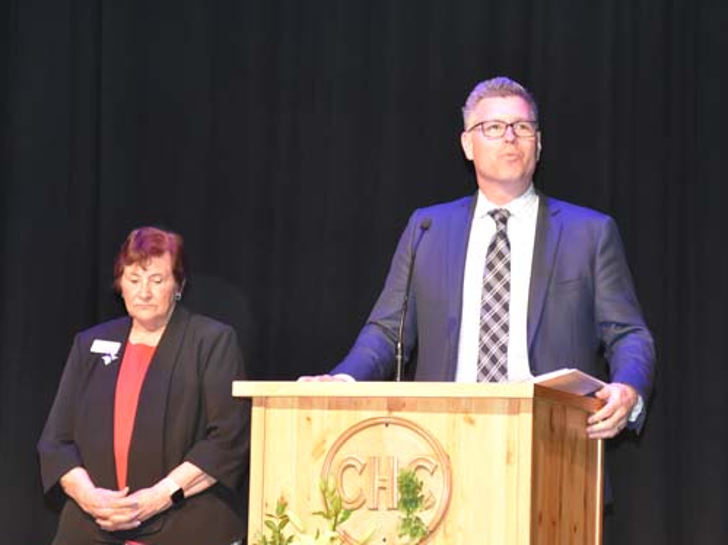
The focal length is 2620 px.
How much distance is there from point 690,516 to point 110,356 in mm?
2011

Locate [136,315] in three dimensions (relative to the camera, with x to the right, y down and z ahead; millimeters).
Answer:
(-690, 130, 7963)

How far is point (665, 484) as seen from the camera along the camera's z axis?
863cm

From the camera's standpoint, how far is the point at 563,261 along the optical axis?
21.1 ft

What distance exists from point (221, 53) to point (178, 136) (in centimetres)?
35

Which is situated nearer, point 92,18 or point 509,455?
point 509,455

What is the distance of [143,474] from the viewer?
25.0 feet

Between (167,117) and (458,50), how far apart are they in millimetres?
1202

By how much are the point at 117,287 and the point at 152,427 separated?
66cm

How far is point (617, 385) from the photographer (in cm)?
576

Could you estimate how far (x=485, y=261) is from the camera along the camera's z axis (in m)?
6.54

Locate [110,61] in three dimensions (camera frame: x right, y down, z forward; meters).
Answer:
(-0.96, -0.79, 9.91)

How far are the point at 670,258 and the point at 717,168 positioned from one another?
0.34m

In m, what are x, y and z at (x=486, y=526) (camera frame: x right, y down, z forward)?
(0.23, 0.49, 5.02)

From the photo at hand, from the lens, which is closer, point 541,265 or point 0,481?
point 541,265

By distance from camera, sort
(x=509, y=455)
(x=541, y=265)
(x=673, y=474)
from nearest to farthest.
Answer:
(x=509, y=455), (x=541, y=265), (x=673, y=474)

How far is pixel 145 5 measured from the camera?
9928 millimetres

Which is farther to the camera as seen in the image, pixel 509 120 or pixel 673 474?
pixel 673 474

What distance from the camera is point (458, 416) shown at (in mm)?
5133

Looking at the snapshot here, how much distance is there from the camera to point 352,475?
520 cm

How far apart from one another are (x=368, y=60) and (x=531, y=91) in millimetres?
675

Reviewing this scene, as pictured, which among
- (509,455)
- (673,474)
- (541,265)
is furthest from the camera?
(673,474)

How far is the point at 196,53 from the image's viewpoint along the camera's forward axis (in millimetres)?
9826
